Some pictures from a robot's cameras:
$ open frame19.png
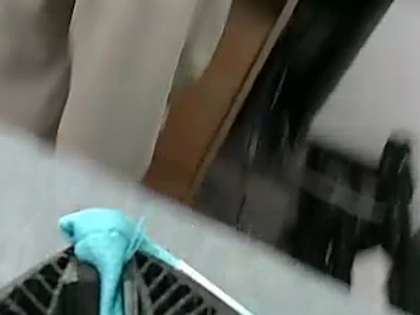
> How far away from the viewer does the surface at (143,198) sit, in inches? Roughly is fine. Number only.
24
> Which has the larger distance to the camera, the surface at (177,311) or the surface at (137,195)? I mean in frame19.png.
surface at (137,195)
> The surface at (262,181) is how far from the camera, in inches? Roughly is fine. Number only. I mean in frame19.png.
67
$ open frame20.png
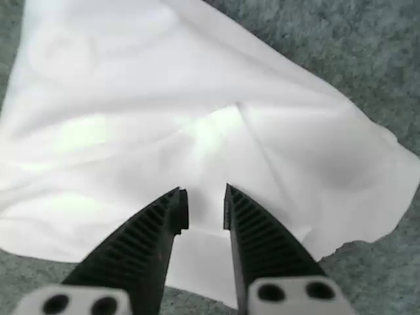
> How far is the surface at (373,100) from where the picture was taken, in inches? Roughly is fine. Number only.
5
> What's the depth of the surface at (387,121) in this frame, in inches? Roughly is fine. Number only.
6
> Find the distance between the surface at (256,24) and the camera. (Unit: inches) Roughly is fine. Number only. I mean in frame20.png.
5
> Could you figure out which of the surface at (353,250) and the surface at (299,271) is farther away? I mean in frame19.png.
surface at (353,250)
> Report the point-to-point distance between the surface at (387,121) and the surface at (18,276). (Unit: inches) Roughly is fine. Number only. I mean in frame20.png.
10
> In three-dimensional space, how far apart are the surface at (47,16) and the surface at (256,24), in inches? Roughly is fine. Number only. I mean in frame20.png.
3
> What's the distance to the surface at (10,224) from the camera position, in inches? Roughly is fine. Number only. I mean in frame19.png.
21
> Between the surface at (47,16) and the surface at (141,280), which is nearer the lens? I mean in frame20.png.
surface at (141,280)
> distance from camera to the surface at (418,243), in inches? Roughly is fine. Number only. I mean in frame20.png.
7
